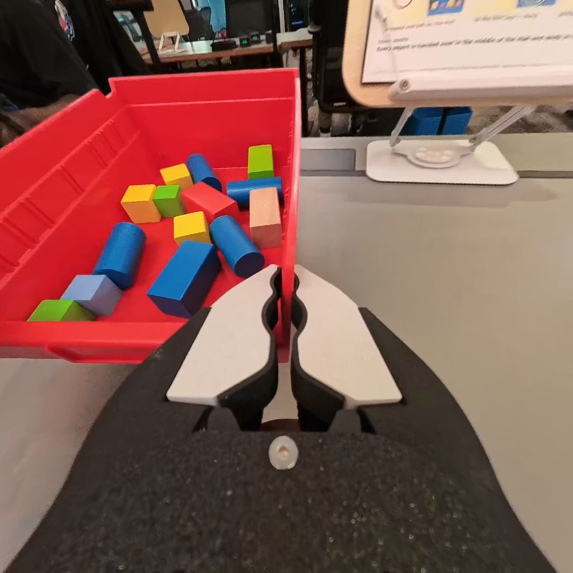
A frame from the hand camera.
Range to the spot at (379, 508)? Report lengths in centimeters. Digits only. 4.2
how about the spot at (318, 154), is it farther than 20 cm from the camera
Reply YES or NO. YES
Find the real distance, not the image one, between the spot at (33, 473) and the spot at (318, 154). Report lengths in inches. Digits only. 22.8
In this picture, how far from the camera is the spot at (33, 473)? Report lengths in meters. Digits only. 0.182
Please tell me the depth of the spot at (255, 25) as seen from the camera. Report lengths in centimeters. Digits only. 231.4
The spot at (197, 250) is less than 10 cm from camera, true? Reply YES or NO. NO
